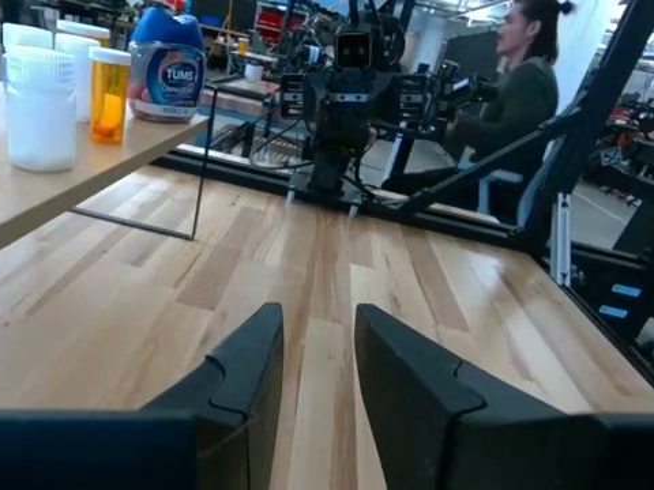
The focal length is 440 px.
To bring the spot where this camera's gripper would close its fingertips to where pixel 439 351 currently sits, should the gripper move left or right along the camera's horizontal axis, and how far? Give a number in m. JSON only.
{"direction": "right", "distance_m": 0.020}

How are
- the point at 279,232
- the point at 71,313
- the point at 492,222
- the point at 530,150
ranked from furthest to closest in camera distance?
the point at 492,222
the point at 530,150
the point at 279,232
the point at 71,313

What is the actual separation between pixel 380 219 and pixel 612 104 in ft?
1.214

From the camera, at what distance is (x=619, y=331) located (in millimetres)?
824

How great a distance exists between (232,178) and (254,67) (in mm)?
1809

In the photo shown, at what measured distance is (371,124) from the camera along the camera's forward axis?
62.2 centimetres

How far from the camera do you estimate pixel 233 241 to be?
1.796 feet

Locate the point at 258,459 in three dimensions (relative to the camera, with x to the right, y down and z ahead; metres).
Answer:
(-0.010, 0.032, 0.064)

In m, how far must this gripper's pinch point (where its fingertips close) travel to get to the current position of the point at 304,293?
0.368

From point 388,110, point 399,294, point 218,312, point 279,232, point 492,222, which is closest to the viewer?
point 218,312

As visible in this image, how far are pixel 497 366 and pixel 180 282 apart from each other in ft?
1.058

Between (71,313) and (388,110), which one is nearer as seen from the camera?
(71,313)

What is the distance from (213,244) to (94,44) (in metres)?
0.258

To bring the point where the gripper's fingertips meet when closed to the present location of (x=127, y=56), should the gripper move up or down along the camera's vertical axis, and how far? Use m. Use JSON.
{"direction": "up", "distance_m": 0.144}

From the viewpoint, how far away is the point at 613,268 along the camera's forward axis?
0.787m

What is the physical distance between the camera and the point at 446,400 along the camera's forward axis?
65mm

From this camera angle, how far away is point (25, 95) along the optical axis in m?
0.205

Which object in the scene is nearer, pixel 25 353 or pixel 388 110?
pixel 25 353

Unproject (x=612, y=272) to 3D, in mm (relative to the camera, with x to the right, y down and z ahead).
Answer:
(481, 48, 789)

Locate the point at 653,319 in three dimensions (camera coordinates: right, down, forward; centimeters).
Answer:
(57.7, 13.2, 83.4)

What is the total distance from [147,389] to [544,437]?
0.304 meters

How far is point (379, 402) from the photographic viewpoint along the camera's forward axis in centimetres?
8.9

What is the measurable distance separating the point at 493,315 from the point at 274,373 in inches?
20.07

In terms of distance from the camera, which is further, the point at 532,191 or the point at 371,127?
the point at 532,191

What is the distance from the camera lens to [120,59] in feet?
0.901

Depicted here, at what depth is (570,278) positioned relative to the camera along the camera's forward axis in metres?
0.702

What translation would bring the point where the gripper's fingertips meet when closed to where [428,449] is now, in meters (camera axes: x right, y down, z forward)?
(0.016, 0.012, -0.040)
